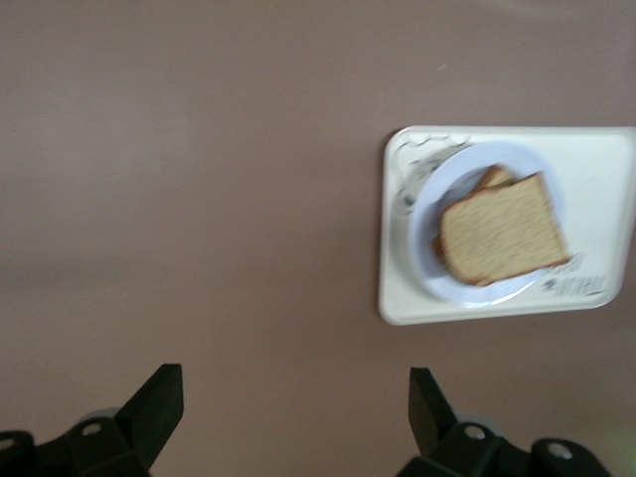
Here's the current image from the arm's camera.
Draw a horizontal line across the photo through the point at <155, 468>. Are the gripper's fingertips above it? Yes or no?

yes

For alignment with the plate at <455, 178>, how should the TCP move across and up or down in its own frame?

right by 18.9 cm; up by 11.7 cm

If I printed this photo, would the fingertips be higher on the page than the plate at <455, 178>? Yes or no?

no

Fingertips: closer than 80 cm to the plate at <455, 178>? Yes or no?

yes

